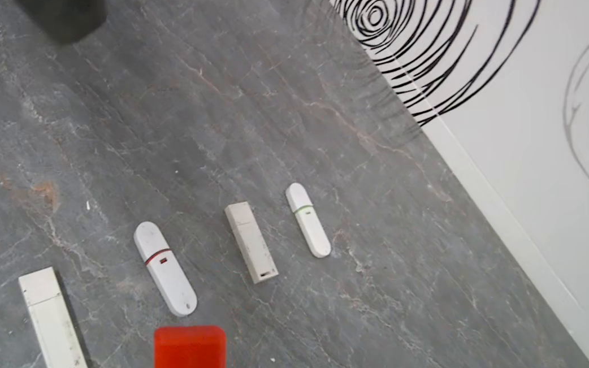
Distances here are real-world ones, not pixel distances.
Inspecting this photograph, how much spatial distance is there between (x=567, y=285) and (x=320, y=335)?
36.5 cm

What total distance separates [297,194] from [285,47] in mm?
182

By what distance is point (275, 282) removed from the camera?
27.4 centimetres

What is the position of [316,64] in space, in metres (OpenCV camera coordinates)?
(0.017, -0.119, 0.453)

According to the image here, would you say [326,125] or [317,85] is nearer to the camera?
[326,125]

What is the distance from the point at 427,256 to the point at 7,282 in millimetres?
355

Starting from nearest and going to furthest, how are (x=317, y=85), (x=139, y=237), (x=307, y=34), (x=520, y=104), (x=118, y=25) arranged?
(x=139, y=237)
(x=118, y=25)
(x=317, y=85)
(x=307, y=34)
(x=520, y=104)

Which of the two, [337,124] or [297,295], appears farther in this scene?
[337,124]

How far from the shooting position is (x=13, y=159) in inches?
7.71

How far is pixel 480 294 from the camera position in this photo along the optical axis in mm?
419

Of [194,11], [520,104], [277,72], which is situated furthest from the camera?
[520,104]

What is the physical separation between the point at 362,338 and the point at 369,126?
22.5 centimetres

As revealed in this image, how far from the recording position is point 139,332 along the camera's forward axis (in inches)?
7.72

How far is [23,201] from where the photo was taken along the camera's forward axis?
0.617ft

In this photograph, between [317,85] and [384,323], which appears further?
[317,85]

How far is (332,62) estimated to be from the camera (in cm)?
47.3

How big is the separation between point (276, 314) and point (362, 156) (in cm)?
20.3

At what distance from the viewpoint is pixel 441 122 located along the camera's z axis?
0.553 m

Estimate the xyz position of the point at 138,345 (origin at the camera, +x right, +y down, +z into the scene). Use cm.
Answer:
(-8.6, 8.5, 19.2)

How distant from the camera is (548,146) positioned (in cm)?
50.6

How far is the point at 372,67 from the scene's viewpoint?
0.522 meters

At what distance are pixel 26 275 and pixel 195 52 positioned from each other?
0.237 metres

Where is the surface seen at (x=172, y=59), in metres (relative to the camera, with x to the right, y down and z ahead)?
(-0.105, -0.100, 0.321)
